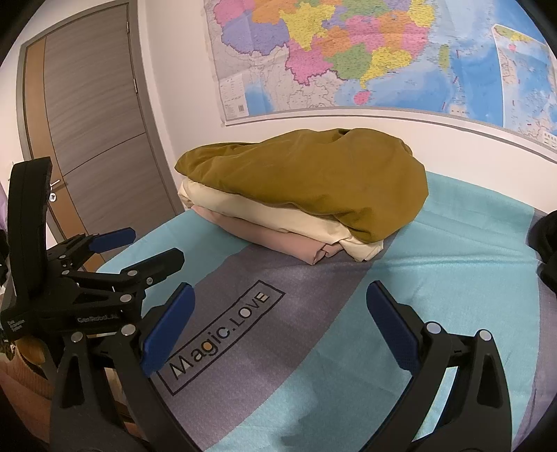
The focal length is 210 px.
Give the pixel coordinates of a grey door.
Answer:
(94,121)

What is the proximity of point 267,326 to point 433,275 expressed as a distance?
18.2 cm

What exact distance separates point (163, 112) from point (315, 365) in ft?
4.506

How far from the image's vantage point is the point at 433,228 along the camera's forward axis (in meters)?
0.256

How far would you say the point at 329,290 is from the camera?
0.208m

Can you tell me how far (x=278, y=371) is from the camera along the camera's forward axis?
149 millimetres

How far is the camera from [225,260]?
282 millimetres

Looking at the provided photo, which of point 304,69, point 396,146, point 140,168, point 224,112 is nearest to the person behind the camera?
point 396,146

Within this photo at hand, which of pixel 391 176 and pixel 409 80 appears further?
pixel 409 80

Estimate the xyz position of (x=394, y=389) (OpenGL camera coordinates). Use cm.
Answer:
(8.9, -12.7, -11.2)

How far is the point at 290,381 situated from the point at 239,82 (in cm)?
68.7

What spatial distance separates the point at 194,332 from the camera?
0.629 ft

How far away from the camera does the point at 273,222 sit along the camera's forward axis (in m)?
0.257

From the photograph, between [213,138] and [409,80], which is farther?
[213,138]

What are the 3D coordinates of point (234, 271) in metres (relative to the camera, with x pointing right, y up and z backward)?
(-0.057, -0.056, -0.262)

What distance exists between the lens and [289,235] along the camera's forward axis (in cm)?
25.5

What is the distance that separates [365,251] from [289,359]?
0.450 ft

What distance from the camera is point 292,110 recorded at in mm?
471

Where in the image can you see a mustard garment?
[313, 177]
